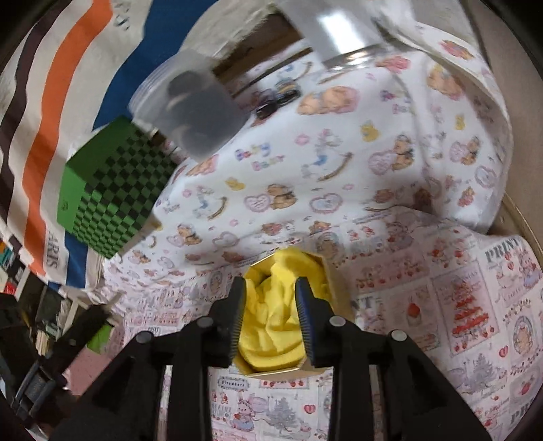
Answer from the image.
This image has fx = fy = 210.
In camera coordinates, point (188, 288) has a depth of 0.34 metres.
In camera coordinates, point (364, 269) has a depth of 0.18 metres.
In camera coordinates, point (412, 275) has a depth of 0.15 metres.
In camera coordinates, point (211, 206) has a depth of 0.22 metres.
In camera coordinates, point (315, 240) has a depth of 0.24 metres.
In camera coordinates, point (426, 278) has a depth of 0.14 metres.
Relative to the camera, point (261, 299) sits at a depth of 0.21 metres.
